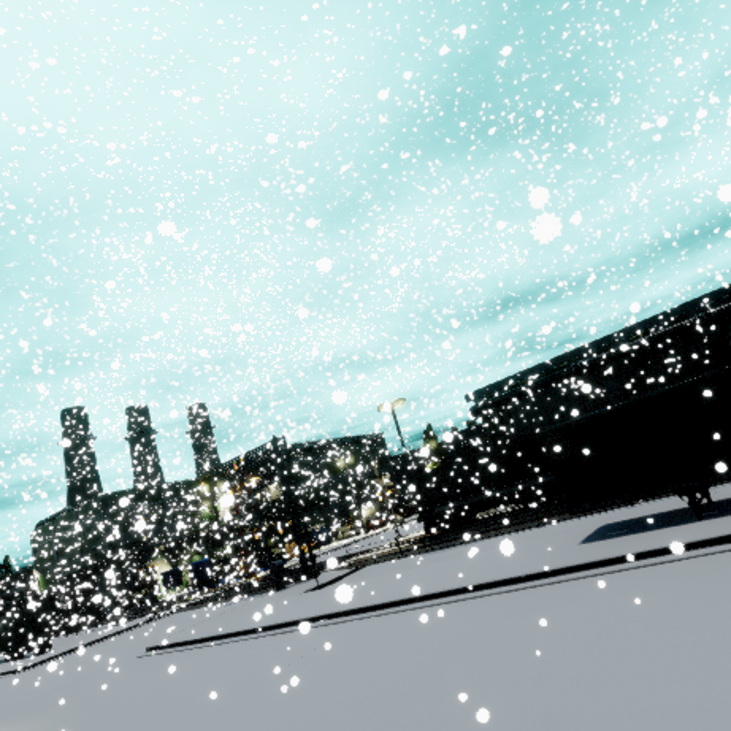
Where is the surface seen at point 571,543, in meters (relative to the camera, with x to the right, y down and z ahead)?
(6.69, 5.74, 15.87)

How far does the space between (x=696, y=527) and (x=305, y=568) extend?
2376 cm

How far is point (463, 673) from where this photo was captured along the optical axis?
8.90m

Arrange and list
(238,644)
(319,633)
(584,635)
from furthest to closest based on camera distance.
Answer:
(238,644)
(319,633)
(584,635)

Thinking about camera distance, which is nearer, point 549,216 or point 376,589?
point 549,216

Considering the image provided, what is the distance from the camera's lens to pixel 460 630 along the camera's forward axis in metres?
11.5

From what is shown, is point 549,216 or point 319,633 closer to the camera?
point 549,216

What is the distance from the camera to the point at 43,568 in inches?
3188

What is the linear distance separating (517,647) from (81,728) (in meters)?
12.3

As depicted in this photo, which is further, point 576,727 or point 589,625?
point 589,625

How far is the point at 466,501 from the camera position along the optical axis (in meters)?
30.8

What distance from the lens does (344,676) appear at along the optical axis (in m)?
11.0

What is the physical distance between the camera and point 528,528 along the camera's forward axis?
23.0 meters

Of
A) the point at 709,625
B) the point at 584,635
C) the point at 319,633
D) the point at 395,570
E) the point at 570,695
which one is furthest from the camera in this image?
the point at 395,570

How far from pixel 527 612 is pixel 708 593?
3800mm

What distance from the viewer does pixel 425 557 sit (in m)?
25.3

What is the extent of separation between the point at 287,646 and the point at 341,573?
44.1 feet

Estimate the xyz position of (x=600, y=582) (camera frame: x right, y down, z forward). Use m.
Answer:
(4.74, 4.38, 9.85)

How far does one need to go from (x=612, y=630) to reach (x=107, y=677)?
20.8 meters

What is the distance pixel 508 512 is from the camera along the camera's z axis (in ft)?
103

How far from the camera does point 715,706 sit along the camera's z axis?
17.7 ft

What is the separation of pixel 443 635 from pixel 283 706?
146 inches

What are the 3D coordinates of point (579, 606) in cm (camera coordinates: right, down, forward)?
(453, 508, 1035)
